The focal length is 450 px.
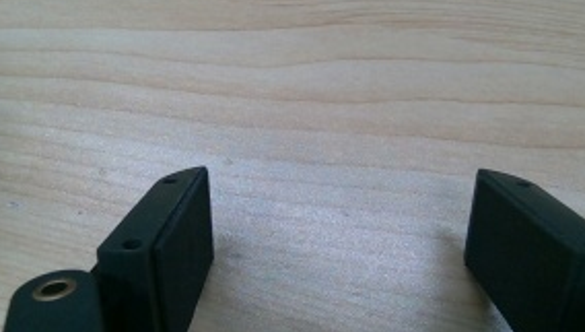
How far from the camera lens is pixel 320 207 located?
0.376ft

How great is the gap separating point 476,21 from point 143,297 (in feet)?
0.453

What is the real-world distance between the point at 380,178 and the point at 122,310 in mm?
74

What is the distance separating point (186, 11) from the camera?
0.498 feet

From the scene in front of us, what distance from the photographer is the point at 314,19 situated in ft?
0.492

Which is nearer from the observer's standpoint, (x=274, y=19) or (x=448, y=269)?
(x=448, y=269)

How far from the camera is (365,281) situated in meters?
0.104

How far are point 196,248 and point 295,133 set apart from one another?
2.06 inches

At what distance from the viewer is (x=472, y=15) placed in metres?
0.152

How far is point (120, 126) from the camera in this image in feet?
0.419

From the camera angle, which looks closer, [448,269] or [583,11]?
[448,269]

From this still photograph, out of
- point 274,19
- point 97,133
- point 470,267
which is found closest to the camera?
point 470,267

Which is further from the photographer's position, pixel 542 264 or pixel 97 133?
pixel 97 133

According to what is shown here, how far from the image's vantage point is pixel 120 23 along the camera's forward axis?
5.86 inches

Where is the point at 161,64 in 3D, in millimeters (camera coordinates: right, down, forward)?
(-40, -31, 140)

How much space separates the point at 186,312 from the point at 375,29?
4.32 inches

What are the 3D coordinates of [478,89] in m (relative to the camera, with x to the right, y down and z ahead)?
(0.057, -0.023, 0.136)

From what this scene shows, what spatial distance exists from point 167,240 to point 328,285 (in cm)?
4.7

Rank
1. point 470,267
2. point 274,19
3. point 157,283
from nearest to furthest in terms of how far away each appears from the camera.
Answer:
point 157,283, point 470,267, point 274,19

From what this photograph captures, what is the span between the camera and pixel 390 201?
4.55 inches

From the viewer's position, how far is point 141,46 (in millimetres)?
144

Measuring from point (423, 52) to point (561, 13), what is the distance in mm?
55

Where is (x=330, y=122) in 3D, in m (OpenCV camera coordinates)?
(0.011, -0.012, 0.129)
